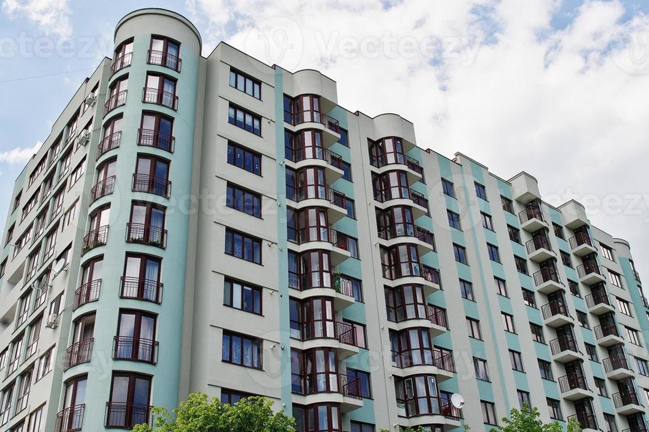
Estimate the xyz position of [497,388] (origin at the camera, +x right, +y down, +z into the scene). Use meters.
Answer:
(11.67, 11.61, 45.40)

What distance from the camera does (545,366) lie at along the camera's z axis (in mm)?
51354

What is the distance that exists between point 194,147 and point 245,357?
43.5 feet

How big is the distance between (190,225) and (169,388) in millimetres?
9245

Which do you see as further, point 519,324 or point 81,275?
point 519,324

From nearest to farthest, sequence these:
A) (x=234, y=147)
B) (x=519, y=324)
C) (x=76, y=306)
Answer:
(x=76, y=306)
(x=234, y=147)
(x=519, y=324)

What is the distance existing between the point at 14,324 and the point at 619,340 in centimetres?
4771

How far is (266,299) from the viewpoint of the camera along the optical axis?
36.6 meters

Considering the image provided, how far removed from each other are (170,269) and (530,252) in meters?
34.8

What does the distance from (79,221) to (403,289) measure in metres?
20.2

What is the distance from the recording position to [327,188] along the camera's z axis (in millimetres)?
43244

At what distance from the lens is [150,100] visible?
3921cm

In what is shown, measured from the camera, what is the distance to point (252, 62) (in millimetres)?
45458

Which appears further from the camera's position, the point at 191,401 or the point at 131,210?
the point at 131,210

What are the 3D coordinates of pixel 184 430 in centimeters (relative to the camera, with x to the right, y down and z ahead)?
(-478, 734, 2298)

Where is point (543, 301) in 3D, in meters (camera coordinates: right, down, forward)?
(18.13, 7.06, 55.85)

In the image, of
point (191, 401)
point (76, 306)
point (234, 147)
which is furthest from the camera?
point (234, 147)

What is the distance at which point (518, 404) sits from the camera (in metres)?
46.0

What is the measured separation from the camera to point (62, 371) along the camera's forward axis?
3219 centimetres

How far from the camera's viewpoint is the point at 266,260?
1493 inches

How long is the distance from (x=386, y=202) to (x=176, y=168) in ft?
52.7

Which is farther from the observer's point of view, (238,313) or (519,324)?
(519,324)

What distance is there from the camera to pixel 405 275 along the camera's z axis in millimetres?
44004
